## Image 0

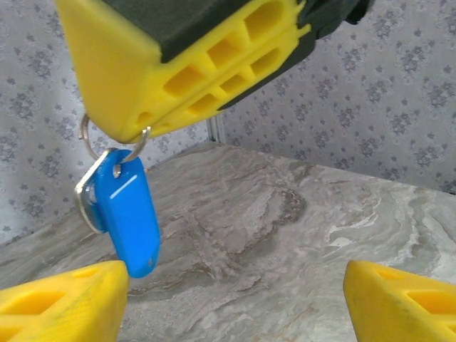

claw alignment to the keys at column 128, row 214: 31 mm left and 25 mm up.
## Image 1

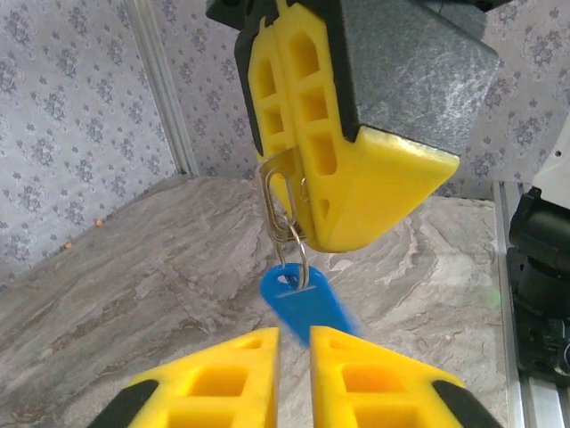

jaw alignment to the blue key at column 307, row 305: 4 mm right and 1 mm up.
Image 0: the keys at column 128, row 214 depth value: 82 mm.
